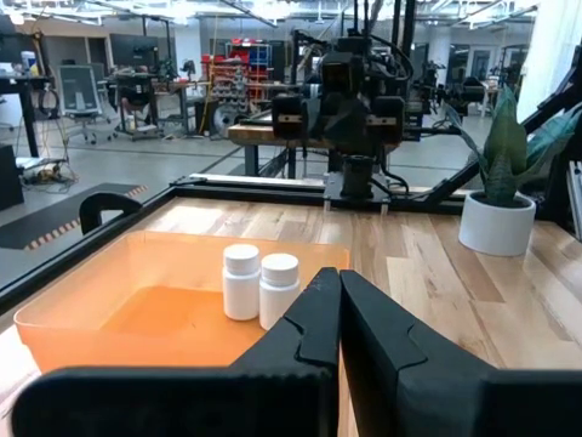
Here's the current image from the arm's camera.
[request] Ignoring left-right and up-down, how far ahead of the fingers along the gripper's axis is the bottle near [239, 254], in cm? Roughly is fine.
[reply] 27cm
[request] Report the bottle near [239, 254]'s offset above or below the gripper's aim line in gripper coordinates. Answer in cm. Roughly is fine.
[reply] 11cm down
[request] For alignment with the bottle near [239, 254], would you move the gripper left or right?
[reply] Left
